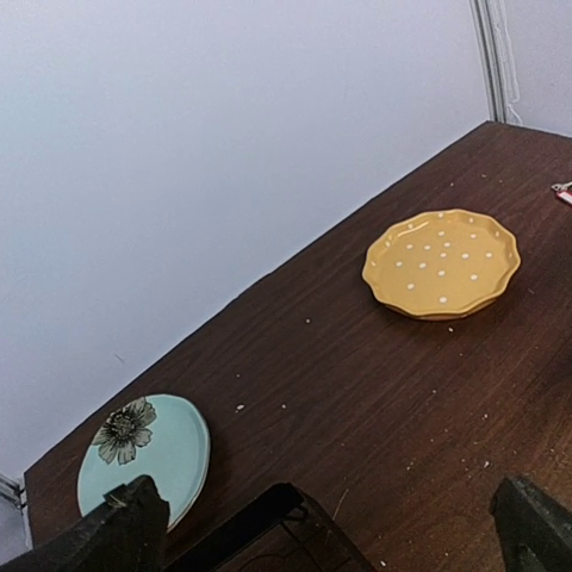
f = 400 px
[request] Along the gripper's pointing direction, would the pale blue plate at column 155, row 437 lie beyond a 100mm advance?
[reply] yes
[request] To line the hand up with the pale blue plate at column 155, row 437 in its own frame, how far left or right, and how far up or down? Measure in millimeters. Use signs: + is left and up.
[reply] +212, -249
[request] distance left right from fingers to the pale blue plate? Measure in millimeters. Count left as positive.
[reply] +212
